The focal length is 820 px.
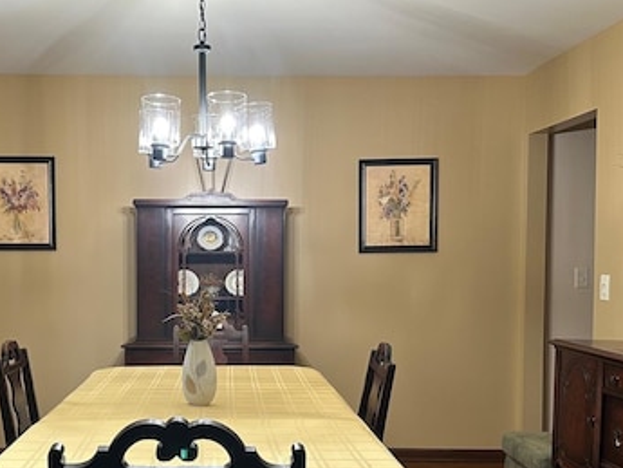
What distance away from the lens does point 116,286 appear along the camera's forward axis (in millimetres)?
5028

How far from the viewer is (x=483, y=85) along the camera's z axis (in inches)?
209

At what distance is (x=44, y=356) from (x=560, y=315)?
126 inches

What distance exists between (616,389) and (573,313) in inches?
89.8

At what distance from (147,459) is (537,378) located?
11.6ft

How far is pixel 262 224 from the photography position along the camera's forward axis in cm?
488

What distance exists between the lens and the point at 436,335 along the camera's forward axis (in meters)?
5.26

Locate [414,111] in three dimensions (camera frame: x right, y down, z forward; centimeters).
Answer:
(63, -76, 527)

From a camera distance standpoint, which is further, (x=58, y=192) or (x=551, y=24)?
(x=58, y=192)

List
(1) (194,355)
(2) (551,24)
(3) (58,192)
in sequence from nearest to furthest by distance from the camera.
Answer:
1. (1) (194,355)
2. (2) (551,24)
3. (3) (58,192)

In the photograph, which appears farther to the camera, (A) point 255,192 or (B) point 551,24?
(A) point 255,192

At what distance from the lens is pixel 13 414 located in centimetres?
279

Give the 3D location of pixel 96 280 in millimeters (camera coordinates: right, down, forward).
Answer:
(-1337, 291, 5017)

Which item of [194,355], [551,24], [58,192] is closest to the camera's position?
[194,355]

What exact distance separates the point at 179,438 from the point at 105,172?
3773mm

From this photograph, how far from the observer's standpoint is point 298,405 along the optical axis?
2.94m

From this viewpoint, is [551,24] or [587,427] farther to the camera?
[551,24]

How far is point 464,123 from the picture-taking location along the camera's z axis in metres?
5.30

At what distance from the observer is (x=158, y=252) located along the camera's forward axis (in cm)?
481

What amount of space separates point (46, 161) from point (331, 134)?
1.78m

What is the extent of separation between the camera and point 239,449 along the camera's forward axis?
4.85ft

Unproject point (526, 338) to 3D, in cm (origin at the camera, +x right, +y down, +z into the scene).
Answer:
(132, 66, 525)

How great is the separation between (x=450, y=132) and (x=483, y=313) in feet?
3.75
